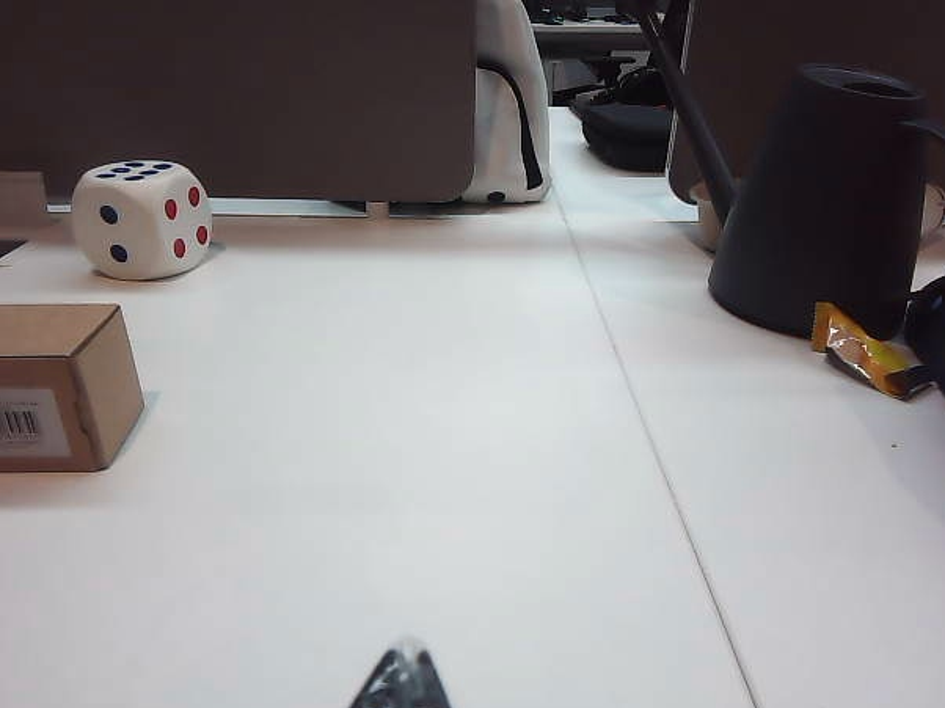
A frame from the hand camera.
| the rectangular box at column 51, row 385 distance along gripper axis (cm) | 22.5 |
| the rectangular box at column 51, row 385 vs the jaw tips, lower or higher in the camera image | higher |
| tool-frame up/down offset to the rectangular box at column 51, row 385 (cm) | down by 10.3 |
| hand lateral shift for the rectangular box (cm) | left by 19.9 |
